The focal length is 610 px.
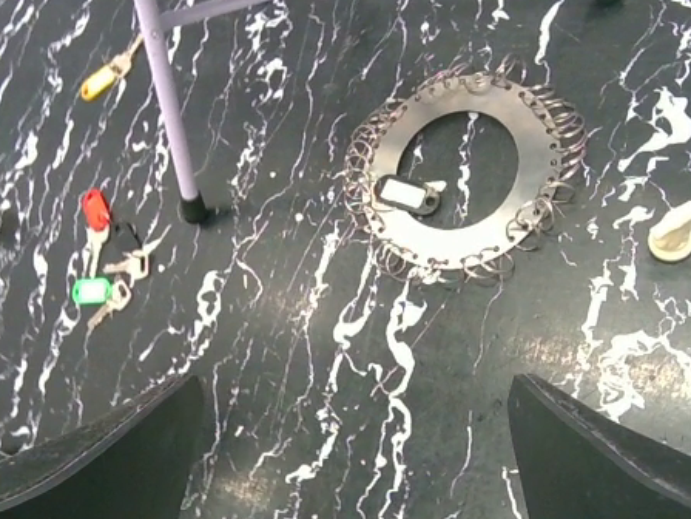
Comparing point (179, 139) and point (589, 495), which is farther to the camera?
point (179, 139)

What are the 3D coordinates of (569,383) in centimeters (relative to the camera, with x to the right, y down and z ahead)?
(13.2, 7.3, 34.7)

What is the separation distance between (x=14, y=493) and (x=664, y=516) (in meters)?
0.08

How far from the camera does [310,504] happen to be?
39.5 centimetres

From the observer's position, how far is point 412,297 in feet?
1.34

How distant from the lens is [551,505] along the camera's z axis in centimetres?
11.4

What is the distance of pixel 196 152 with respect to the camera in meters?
0.54

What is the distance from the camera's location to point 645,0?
40.0 centimetres

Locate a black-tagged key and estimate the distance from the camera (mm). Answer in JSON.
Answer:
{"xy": [401, 193], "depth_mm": 432}

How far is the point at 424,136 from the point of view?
44.4 centimetres

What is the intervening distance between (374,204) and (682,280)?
0.681ft

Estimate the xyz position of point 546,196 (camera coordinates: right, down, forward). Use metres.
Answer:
(0.127, -0.039, 0.383)

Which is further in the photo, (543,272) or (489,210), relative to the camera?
(489,210)

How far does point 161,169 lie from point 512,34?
319 mm

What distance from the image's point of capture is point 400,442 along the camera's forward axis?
1.250 ft

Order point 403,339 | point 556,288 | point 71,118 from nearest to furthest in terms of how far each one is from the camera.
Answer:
point 556,288, point 403,339, point 71,118

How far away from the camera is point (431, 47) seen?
1.527 ft
